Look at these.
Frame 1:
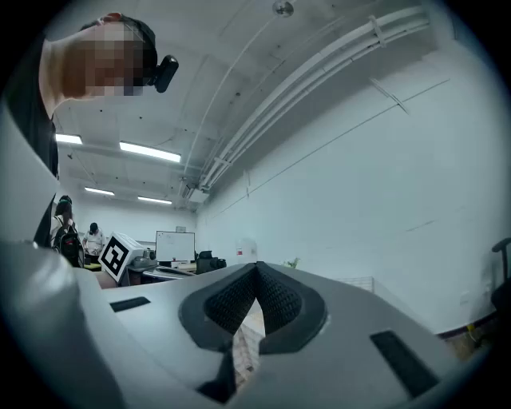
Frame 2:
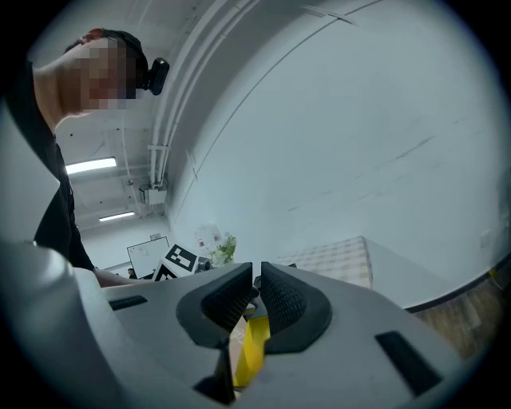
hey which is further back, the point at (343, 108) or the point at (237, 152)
the point at (237, 152)

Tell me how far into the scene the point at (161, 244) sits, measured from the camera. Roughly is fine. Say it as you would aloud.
two hundred eighty-five centimetres

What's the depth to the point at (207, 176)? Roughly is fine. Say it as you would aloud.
one hundred fifty-five centimetres

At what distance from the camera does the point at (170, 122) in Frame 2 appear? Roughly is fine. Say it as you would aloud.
one hundred twenty-six centimetres

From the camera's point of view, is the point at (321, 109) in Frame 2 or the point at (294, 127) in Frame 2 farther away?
the point at (294, 127) in Frame 2

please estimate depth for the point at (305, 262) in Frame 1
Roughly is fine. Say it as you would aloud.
one hundred twenty-one centimetres

